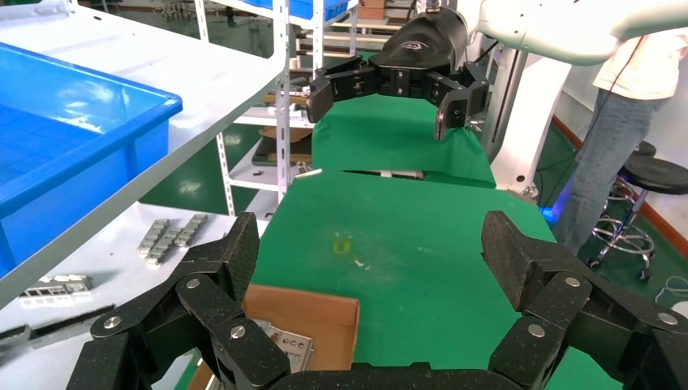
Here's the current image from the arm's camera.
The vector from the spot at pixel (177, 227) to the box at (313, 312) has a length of 0.528 m.
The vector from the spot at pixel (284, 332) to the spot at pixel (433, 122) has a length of 1.042 m.
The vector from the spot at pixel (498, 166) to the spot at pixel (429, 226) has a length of 1.374 m.
